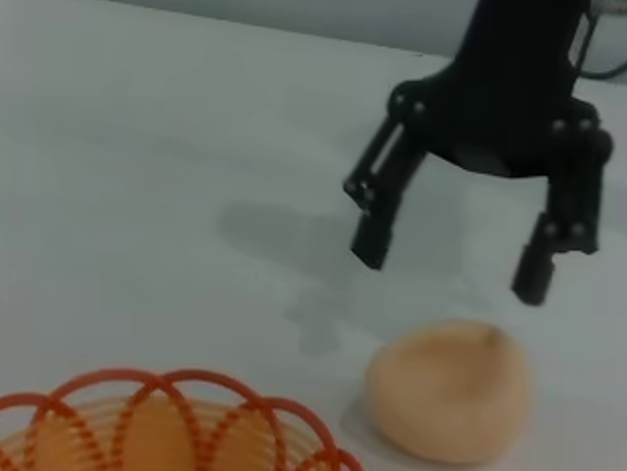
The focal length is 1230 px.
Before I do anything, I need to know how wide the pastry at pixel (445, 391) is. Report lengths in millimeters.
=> 63mm.
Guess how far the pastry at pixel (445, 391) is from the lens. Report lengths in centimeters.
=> 45.5cm.
